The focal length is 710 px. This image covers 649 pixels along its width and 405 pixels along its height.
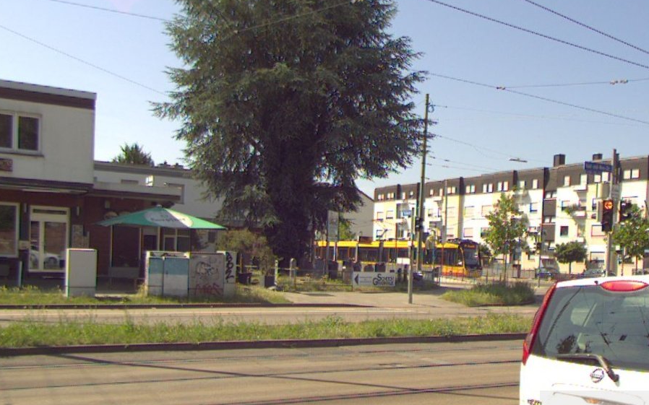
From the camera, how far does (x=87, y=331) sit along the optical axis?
10.4 m

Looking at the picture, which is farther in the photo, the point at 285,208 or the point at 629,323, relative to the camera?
the point at 285,208

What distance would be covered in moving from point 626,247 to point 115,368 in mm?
62016

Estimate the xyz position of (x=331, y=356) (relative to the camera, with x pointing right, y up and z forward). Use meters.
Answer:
(0.10, -2.16, 10.19)

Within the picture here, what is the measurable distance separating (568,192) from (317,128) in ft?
155

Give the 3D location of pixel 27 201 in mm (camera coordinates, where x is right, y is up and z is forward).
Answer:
(-11607, -7, 28296)

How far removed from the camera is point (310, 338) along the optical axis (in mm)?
11916

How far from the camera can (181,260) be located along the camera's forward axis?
22.7 meters

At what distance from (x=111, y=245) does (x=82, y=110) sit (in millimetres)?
6066

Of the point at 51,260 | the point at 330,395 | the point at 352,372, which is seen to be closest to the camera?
the point at 330,395

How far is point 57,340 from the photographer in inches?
392

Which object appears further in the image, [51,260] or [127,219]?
[51,260]

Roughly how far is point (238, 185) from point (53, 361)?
90.9 feet

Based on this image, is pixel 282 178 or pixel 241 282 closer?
pixel 241 282

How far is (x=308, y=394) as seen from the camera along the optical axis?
743 cm

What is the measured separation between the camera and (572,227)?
258ft

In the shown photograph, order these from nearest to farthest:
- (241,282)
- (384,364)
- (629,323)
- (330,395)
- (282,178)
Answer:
(629,323), (330,395), (384,364), (241,282), (282,178)

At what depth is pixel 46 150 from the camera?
26523 mm

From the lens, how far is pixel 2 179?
25.5 meters

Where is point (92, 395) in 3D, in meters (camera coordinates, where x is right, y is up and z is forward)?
(-2.33, -1.87, 7.06)

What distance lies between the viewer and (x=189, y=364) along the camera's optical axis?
9.20m

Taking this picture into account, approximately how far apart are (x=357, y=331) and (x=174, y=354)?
140 inches

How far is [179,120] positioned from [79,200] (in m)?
10.8
